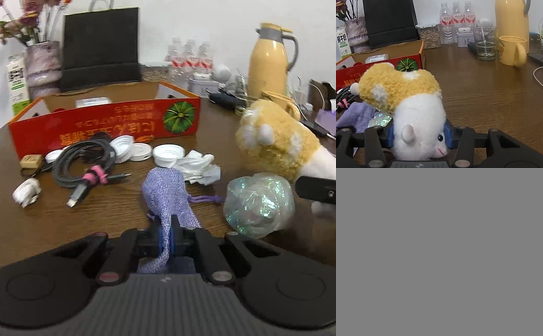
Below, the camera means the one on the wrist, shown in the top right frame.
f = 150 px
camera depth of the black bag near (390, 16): 631 millimeters
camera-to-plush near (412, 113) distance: 120 millimeters
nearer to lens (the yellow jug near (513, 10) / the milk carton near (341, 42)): the yellow jug
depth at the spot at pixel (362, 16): 684 millimeters
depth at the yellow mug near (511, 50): 390 millimeters
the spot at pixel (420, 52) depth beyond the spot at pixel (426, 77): 219 millimeters
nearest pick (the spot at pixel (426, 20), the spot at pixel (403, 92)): the spot at pixel (403, 92)
